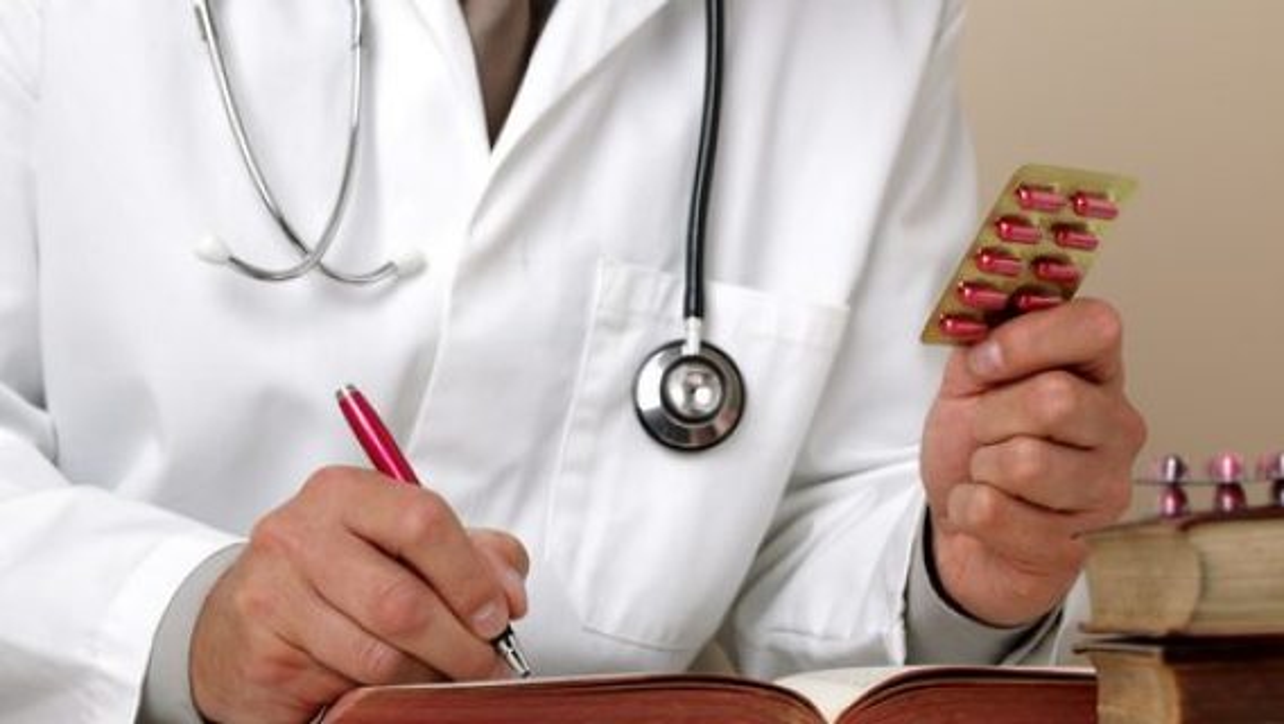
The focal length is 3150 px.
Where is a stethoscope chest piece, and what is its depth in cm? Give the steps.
Location: (688, 397)
Endpoints: (638, 374), (740, 417)
Size in the image = sqrt((740 - 638)^2 + (417 - 374)^2) = 111 px
Actual size ≈ 4.6 cm
Distance from the camera = focal length * actual size / size in the image = 3150 * 4.6 / 111 = 130.5 cm
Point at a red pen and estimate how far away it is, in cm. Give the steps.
Location: (405, 473)
Endpoints: (344, 385), (527, 677)
Size in the image = sqrt((527 - 344)^2 + (677 - 385)^2) = 345 px
Actual size ≈ 12.7 cm
Distance from the camera = focal length * actual size / size in the image = 3150 * 12.7 / 345 = 116.0 cm
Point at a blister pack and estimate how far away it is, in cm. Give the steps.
Location: (1029, 250)
Endpoints: (925, 342), (1113, 175)
Size in the image = sqrt((1113 - 925)^2 + (342 - 175)^2) = 251 px
Actual size ≈ 9.2 cm
Distance from the camera = focal length * actual size / size in the image = 3150 * 9.2 / 251 = 115.5 cm
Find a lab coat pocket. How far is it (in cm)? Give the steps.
Location: (663, 496)
Endpoints: (618, 636), (740, 288)
Size in the image = sqrt((740 - 618)^2 + (636 - 288)^2) = 369 px
Actual size ≈ 15.5 cm
Distance from the camera = focal length * actual size / size in the image = 3150 * 15.5 / 369 = 132.3 cm
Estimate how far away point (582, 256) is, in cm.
131.8
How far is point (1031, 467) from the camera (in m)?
1.201
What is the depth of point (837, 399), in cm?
140.7
